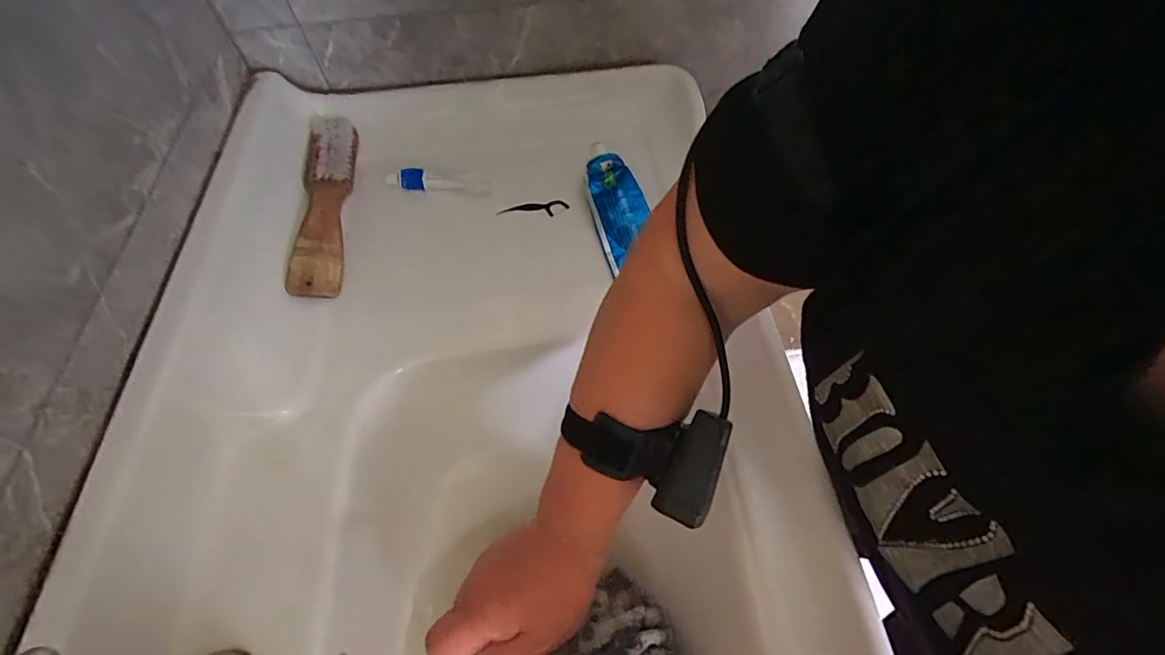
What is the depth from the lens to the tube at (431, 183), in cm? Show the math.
Opposite edges: (386, 177), (489, 184)
Physical span parallel to the image plane ≈ 10.8 cm
Span in the image = √((489 − 386)² + (184 − 177)²) = 103 px
Focal length ≈ 520 px
Distance from the camera = focal length × physical span ÷ span in the image = 520 × 10.8 ÷ 103 = 54.5 cm
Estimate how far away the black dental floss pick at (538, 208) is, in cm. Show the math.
Opposite edges: (497, 214), (570, 206)
Physical span parallel to the image plane ≈ 7.4 cm
Span in the image = √((570 − 497)² + (214 − 206)²) = 73 px
Distance from the camera = focal length × physical span ÷ span in the image = 520 × 7.4 ÷ 73 = 52.7 cm
